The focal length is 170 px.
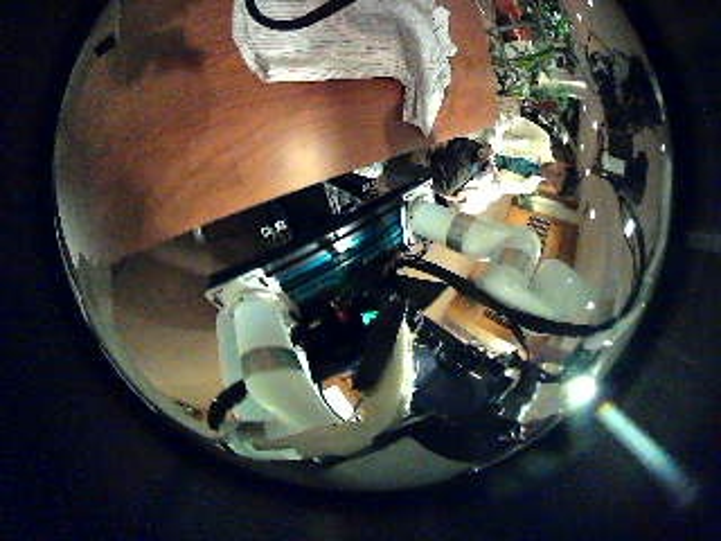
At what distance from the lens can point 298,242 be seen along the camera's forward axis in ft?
1.02

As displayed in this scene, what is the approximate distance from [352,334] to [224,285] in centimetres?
29.6

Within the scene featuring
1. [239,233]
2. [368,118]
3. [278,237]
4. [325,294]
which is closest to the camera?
[368,118]

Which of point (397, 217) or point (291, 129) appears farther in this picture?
point (397, 217)

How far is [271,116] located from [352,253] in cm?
31.8

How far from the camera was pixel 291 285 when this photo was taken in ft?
0.98

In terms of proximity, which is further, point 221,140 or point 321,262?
point 321,262

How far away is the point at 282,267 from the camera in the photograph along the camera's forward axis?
285 millimetres

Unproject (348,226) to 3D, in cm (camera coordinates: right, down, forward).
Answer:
(-3.1, 9.2, 34.8)

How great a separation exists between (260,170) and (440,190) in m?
0.83

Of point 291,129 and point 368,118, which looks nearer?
point 291,129

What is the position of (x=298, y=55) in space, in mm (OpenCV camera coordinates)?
(-78, -154, 168)

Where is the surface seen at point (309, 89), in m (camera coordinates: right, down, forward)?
(-0.070, -0.124, 0.202)

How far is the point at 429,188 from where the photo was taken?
46.7 centimetres

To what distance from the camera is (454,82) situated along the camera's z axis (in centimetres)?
37.4

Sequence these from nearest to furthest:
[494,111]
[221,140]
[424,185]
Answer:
1. [221,140]
2. [424,185]
3. [494,111]

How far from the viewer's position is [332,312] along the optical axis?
375 mm

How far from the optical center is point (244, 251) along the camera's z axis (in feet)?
2.70

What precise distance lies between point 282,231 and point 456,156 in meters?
0.89

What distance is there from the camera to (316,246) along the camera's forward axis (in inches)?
12.50

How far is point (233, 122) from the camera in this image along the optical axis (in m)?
0.16

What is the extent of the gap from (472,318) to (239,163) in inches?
198.00

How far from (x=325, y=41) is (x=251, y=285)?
0.41m
